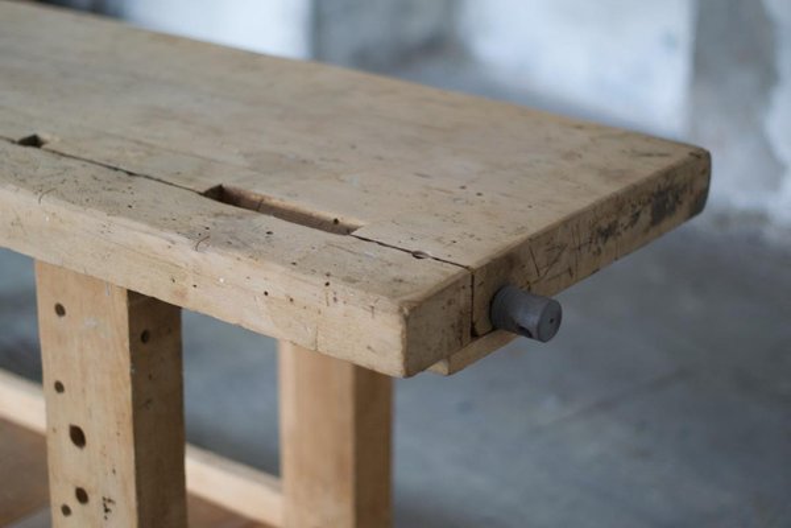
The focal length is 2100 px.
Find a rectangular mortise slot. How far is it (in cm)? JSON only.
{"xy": [280, 210], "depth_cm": 208.1}
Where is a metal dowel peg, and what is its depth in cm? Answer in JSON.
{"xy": [526, 313], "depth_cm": 191.9}
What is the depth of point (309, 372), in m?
2.604
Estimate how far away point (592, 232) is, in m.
2.087
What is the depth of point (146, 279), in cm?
200.0
